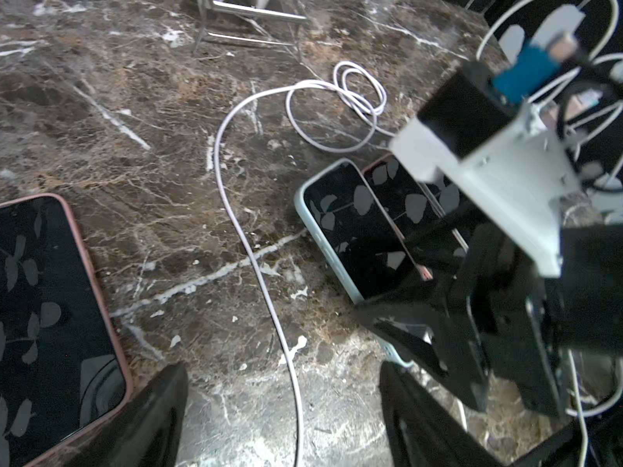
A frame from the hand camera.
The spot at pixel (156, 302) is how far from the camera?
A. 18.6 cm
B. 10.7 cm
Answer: A.
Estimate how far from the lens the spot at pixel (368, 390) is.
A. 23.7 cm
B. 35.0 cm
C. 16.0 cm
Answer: A.
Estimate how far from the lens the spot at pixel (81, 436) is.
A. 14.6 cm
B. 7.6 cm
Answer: A.
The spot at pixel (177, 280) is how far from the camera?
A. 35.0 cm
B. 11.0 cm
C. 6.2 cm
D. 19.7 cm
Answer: D.
